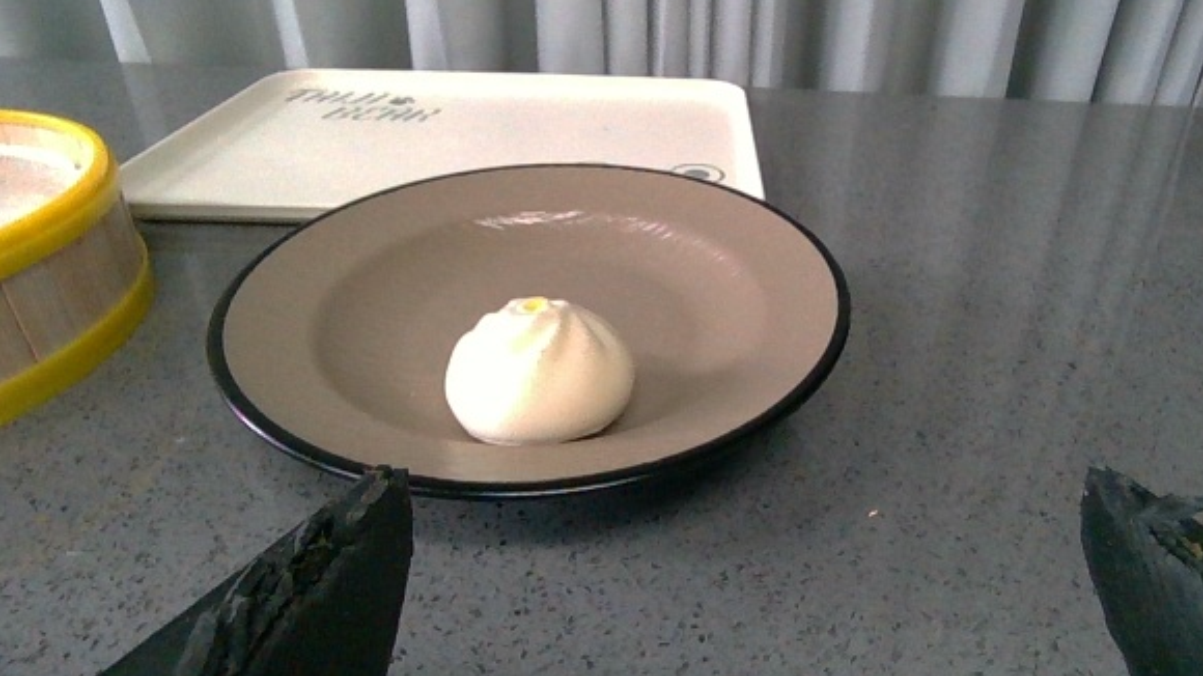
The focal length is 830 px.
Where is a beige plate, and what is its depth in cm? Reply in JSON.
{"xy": [683, 287], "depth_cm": 35.4}
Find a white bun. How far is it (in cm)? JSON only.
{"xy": [540, 374], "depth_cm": 23.7}
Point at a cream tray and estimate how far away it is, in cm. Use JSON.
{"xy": [519, 133], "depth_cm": 60.2}
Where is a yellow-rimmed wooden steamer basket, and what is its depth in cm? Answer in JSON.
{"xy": [50, 266], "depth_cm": 31.4}
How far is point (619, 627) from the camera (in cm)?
23.1
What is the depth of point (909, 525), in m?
0.268
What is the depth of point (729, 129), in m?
0.601
